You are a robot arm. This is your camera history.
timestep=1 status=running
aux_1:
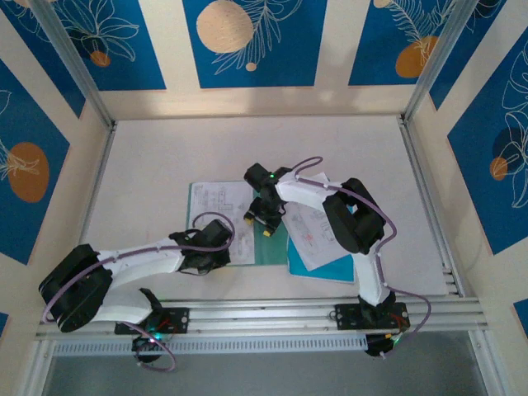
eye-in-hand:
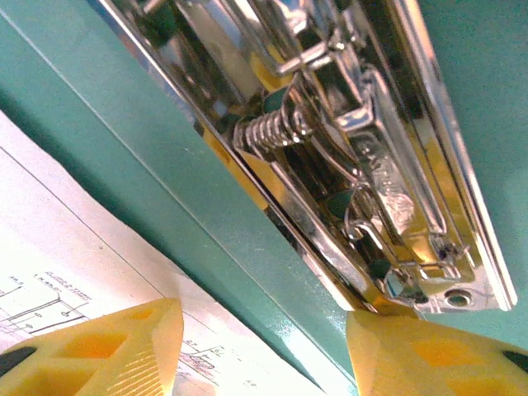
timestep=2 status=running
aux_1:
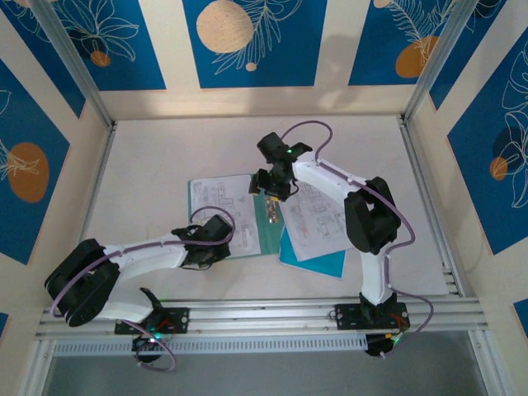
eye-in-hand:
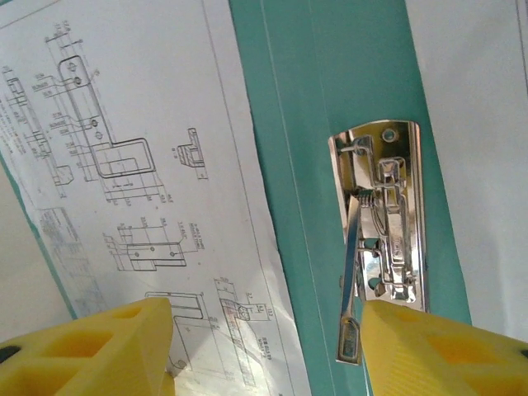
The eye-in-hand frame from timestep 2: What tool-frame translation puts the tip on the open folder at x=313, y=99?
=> 21 mm right, 47 mm up, 80 mm forward
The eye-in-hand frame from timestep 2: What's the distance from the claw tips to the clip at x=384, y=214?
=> ~70 mm
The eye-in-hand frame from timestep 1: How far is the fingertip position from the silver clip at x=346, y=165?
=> ~54 mm
